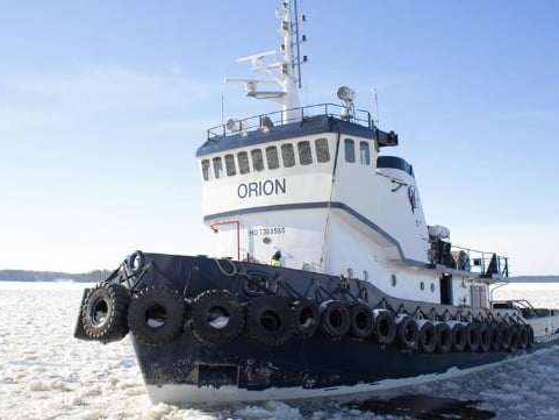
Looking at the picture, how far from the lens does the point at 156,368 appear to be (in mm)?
8961

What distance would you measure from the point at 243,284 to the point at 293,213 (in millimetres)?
2583

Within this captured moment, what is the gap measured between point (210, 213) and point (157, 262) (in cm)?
356

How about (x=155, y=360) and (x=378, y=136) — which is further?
(x=378, y=136)

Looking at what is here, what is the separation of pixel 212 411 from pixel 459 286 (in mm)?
8672

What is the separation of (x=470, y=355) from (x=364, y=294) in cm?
357

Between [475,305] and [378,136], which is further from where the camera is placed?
[475,305]

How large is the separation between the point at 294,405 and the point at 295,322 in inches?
51.5

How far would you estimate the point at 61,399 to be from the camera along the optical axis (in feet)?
32.7

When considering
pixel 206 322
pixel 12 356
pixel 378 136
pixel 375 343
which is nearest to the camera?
pixel 206 322

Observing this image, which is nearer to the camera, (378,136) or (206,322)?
(206,322)

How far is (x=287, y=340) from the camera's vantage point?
8.81 meters

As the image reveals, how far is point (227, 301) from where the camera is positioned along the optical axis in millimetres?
8583

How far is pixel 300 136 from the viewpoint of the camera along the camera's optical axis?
11.2 m

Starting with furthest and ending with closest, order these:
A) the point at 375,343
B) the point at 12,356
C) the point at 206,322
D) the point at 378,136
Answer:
the point at 12,356 > the point at 378,136 > the point at 375,343 > the point at 206,322

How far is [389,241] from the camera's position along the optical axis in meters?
11.8

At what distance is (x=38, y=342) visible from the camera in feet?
61.4

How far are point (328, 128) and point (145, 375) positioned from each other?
5.09 meters

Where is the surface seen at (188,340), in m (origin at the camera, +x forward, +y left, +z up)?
(8.80, 1.26, -1.81)

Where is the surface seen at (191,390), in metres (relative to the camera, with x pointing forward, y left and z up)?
(8.93, 1.24, -2.54)

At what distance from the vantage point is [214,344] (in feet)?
27.9

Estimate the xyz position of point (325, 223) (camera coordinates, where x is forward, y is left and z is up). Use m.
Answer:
(11.02, -0.82, -0.24)

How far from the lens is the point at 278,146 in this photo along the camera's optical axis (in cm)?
1153
